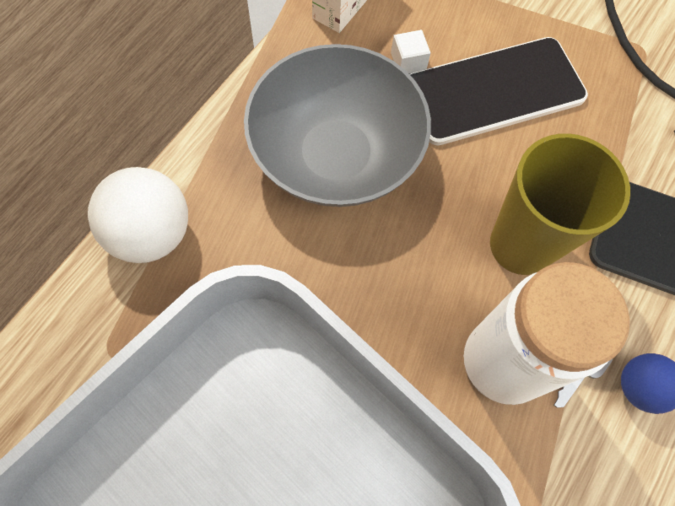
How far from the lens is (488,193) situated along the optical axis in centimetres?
48.1

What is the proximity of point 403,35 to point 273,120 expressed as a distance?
0.429 ft

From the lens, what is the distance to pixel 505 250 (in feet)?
1.42

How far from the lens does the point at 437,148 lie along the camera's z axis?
1.623ft

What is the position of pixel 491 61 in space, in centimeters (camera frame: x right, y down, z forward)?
(13.0, -16.2, 51.7)

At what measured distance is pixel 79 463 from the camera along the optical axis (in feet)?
1.30

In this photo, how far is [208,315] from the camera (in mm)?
432

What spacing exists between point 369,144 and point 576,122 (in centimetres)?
17.4

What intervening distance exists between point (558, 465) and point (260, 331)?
0.22 metres

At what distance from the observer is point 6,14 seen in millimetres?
728

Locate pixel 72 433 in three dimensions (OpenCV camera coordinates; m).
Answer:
(-0.167, 0.114, 0.387)

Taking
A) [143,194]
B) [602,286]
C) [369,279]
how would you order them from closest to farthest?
[602,286] → [143,194] → [369,279]

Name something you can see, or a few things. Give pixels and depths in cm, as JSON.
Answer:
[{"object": "ball", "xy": [137, 215], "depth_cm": 39.7}, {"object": "cube", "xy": [411, 51], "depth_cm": 49.9}, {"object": "phone", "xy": [499, 89], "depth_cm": 50.7}, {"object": "cup", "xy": [564, 196], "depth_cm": 43.0}]

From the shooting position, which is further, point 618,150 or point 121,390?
point 618,150

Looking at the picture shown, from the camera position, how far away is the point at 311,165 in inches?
18.93

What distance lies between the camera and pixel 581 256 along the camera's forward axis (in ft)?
1.52

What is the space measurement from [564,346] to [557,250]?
10.2 cm

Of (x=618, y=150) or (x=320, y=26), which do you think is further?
(x=320, y=26)
